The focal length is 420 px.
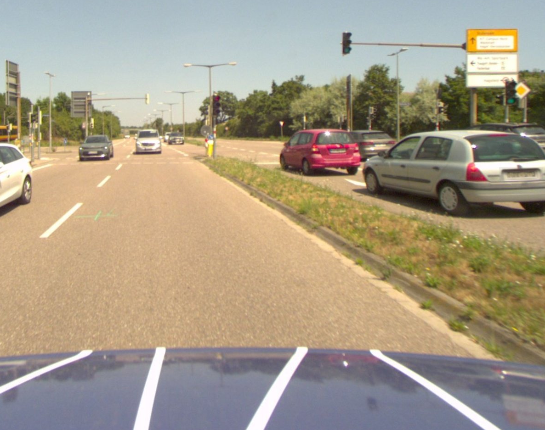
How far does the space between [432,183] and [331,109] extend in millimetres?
54096

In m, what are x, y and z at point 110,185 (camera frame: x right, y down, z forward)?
(-5.22, -0.86, 12.73)

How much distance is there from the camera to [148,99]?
4462 centimetres

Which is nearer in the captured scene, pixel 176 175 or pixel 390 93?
pixel 176 175

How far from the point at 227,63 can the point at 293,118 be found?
22.7m

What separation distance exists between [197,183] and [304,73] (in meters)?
61.8

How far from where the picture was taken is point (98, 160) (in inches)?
949

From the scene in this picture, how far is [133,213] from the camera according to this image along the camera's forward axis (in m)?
8.44

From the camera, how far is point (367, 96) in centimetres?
5850

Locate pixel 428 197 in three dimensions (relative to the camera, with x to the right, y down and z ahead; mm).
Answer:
(2636, -395, 8588)

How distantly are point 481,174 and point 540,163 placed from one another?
898 mm

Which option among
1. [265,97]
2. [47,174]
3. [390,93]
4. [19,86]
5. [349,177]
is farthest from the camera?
[265,97]

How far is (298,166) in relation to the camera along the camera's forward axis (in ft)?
49.0

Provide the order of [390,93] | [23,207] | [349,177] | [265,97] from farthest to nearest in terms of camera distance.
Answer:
[265,97] → [390,93] → [349,177] → [23,207]

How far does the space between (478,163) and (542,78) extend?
55529 millimetres

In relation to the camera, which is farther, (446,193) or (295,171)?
(295,171)

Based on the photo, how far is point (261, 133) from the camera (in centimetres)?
7875

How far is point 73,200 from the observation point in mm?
9759

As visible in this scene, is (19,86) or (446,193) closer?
(446,193)

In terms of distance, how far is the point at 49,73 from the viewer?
105 feet

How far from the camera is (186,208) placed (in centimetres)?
883

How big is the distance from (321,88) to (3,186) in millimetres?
61699

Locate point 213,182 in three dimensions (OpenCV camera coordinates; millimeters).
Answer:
(-1882, -952, 12974)
